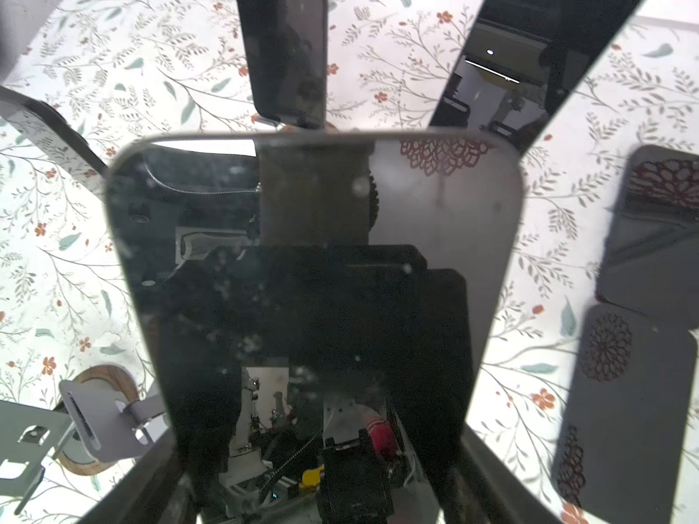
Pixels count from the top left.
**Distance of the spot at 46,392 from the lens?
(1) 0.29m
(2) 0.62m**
(1)

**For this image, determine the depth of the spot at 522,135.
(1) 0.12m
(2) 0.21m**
(2)

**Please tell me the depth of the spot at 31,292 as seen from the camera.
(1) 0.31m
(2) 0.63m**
(1)

